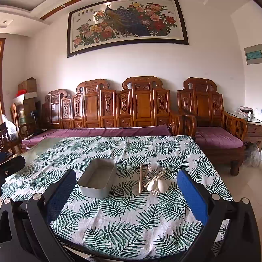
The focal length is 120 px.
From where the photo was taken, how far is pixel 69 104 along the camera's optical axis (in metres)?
1.706

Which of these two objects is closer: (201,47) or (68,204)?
(68,204)

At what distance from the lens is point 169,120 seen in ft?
4.965

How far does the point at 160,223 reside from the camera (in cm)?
29.0

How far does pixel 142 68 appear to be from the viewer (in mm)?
1499

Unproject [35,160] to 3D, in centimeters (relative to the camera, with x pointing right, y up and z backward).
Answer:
(-65.9, -19.6, -65.3)

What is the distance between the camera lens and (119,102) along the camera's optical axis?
5.228 ft

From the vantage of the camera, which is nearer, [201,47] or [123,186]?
[123,186]

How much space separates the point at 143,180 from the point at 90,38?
76.50 inches

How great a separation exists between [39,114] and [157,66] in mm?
2088

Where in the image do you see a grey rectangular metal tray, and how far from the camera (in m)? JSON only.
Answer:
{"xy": [97, 179], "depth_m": 0.504}

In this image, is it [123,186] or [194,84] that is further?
[194,84]

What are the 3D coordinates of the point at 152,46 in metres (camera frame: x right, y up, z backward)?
(0.300, 1.131, -1.378)

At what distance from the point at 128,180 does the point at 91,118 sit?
133.8 centimetres

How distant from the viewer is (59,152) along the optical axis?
0.758 meters

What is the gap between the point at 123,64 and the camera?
59.48 inches

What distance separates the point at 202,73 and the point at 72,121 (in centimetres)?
201.5

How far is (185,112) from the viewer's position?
56.04 inches
